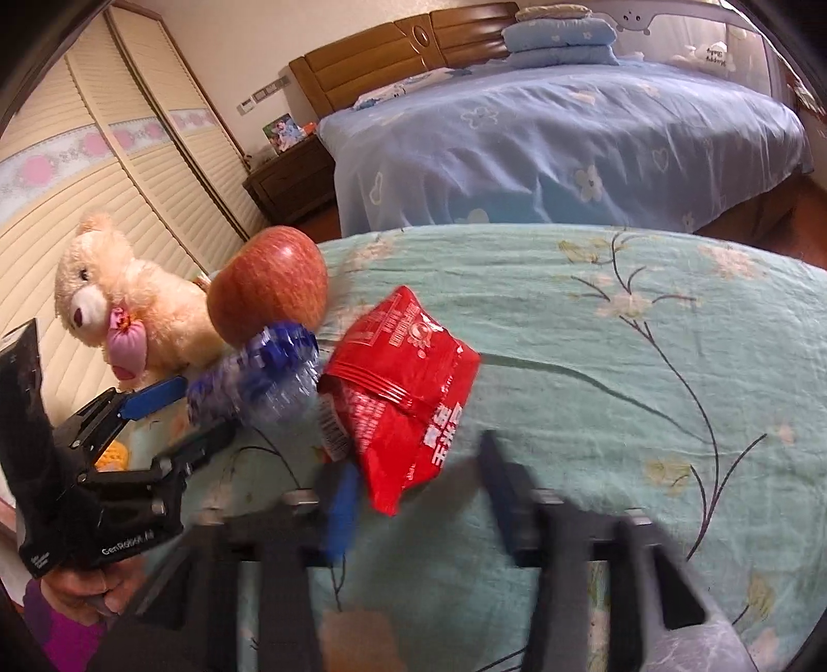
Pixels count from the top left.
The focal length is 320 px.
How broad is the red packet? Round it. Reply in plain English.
To grasp the red packet, the gripper must open about 6 centimetres.
